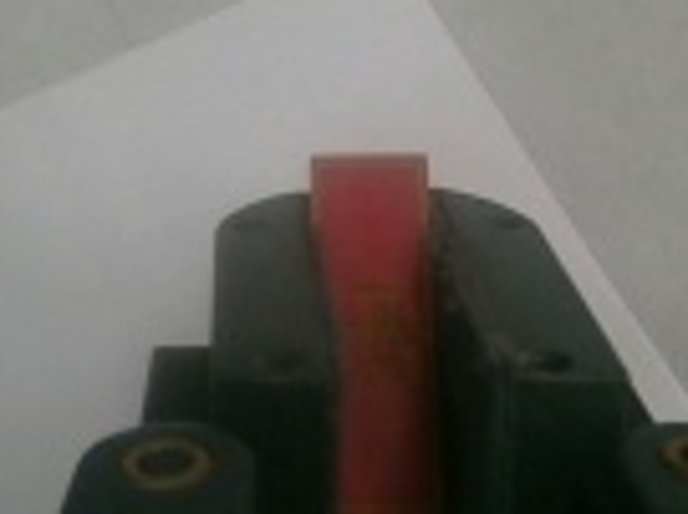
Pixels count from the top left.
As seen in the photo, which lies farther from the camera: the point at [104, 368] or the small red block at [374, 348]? I'd go with the point at [104, 368].
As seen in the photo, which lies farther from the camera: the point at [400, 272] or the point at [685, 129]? I'd go with the point at [685, 129].
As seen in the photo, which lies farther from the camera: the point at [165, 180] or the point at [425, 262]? I'd go with the point at [165, 180].
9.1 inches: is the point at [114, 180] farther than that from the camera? no
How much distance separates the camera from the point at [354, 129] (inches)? 5.8 inches or so.
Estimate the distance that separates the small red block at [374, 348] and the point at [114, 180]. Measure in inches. Straight line: 2.4 inches.
